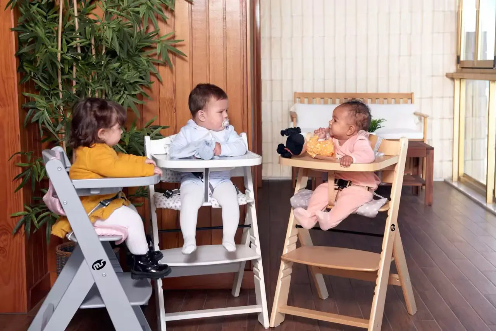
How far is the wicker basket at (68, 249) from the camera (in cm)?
291.0
